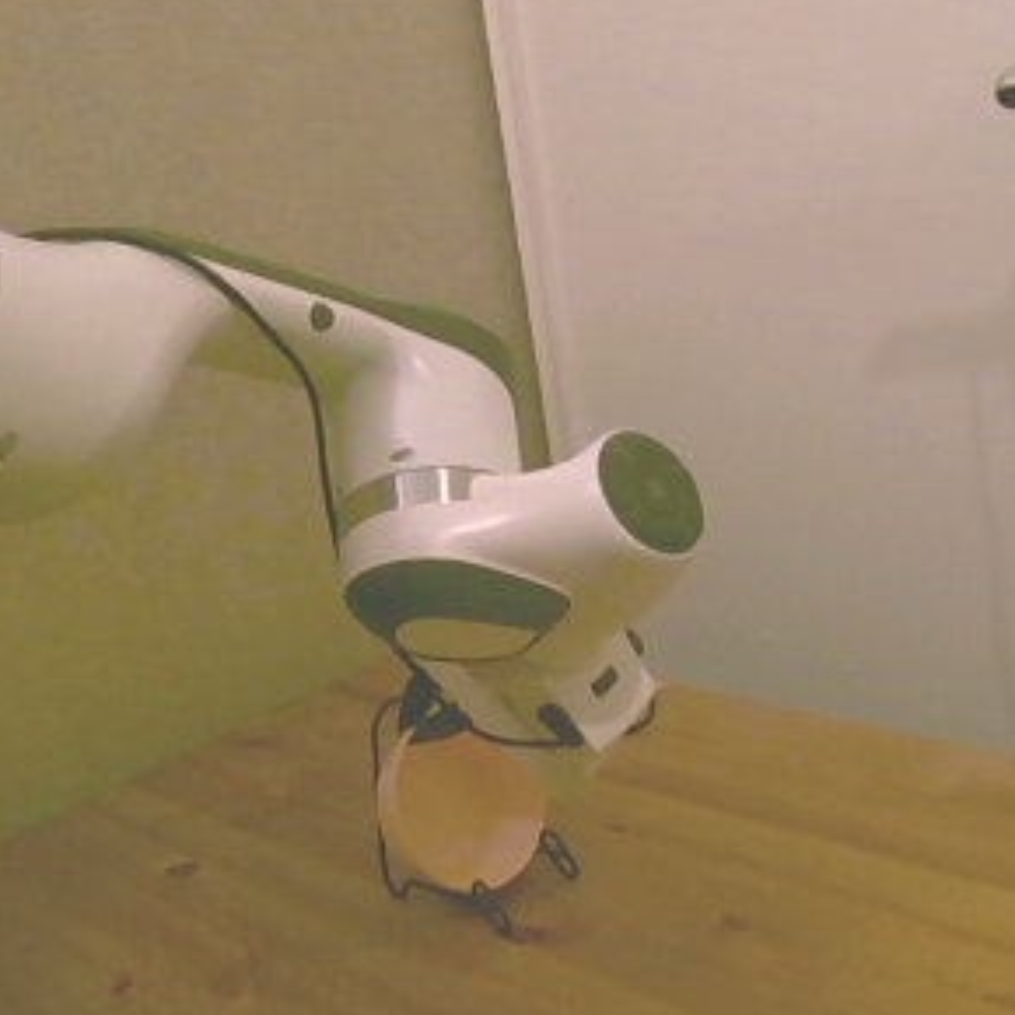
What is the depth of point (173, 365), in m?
0.54
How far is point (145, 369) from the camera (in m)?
0.52
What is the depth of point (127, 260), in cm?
54.6
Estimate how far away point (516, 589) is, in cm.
65.6
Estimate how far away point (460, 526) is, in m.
0.65
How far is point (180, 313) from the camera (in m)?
0.55
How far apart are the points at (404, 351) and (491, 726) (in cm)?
26.7
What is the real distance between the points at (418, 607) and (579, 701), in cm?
15.8
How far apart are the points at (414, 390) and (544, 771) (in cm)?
27.4
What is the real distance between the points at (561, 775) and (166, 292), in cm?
39.7
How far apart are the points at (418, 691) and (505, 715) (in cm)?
8.5
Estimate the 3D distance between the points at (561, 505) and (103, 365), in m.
0.23
